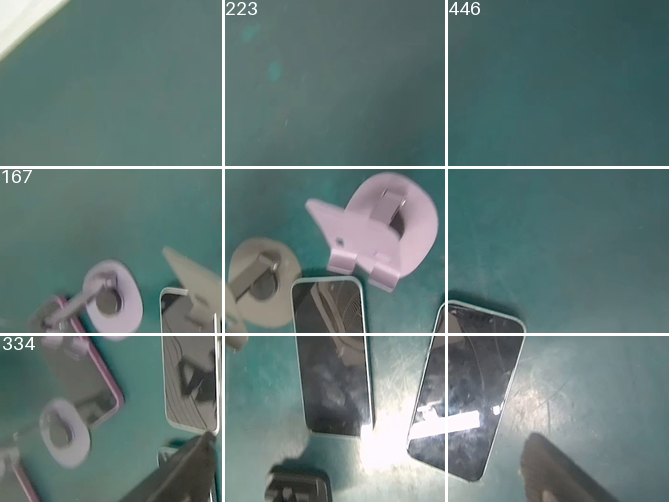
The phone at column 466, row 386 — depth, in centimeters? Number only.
28.1

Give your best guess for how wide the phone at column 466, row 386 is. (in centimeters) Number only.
7.2

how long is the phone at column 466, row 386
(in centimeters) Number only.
14.9

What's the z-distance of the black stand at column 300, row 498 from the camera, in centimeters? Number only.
31.4

